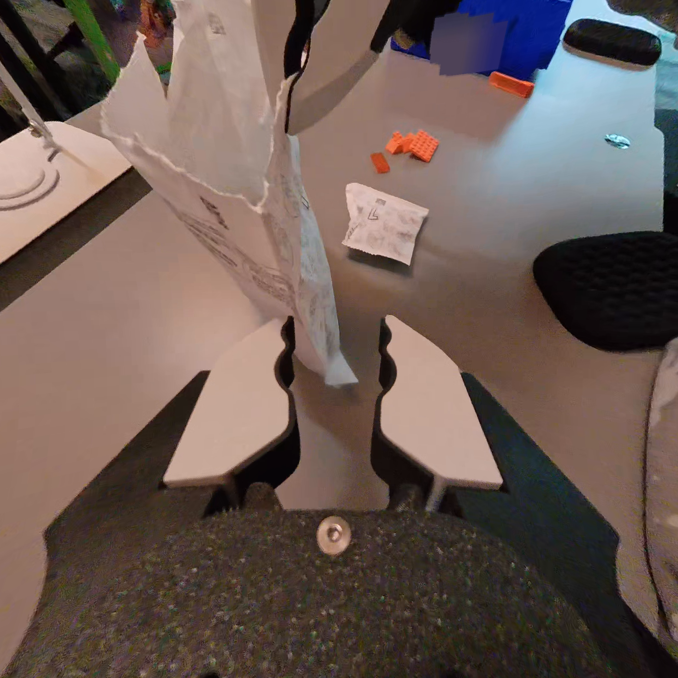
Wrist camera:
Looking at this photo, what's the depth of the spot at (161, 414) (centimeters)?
roughly 7.6 cm
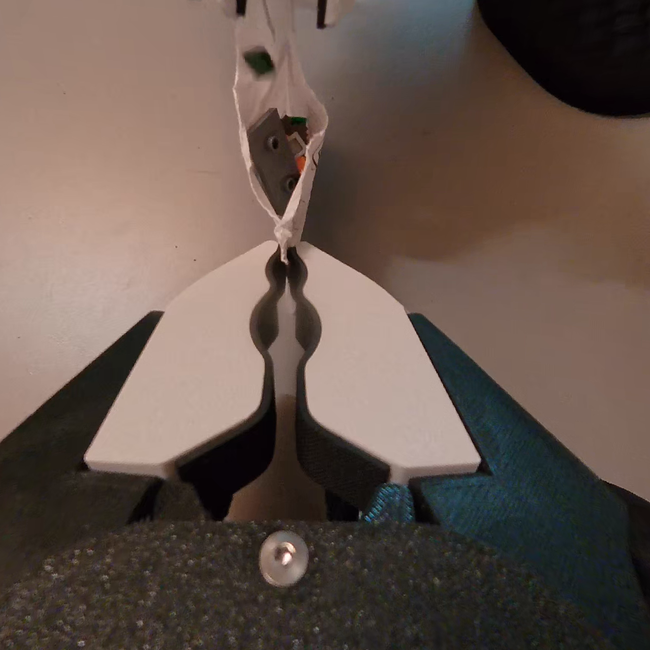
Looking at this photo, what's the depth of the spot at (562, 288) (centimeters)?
roughly 18.6 cm
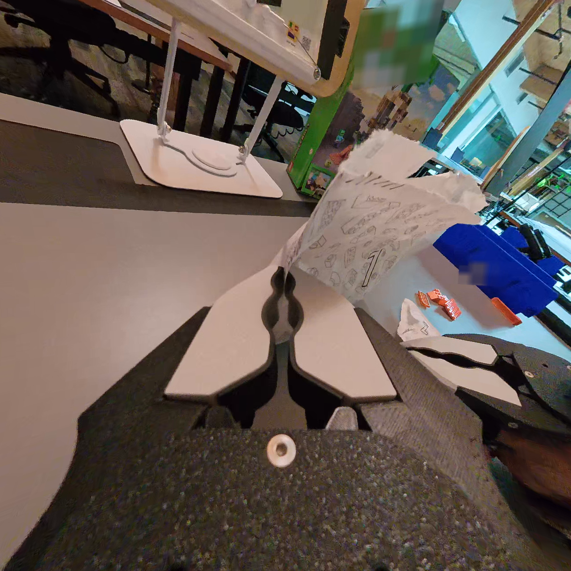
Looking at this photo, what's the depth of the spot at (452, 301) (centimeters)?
roughly 44.6 cm
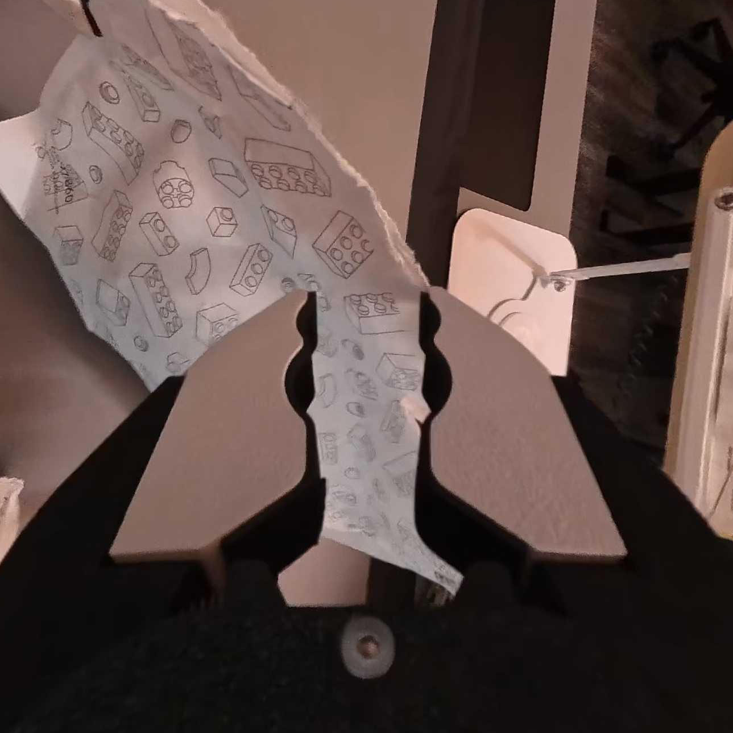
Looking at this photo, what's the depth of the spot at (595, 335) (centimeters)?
roughly 170.3 cm
